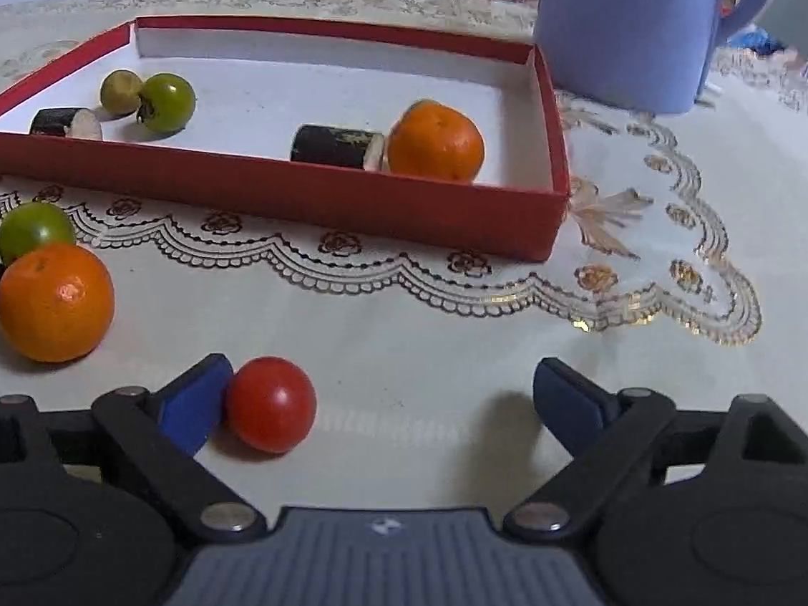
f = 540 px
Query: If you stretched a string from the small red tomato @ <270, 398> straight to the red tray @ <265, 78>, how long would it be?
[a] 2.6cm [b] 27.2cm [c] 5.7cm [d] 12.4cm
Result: [b]
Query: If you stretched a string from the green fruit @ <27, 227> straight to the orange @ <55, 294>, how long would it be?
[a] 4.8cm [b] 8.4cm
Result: [a]
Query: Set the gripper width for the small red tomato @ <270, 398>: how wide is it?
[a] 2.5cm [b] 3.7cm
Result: [a]
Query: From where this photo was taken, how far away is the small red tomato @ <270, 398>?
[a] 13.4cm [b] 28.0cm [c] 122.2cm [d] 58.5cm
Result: [a]
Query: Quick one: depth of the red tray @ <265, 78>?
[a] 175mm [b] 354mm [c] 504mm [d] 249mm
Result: [b]
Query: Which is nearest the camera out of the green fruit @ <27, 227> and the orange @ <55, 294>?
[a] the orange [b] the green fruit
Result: [a]
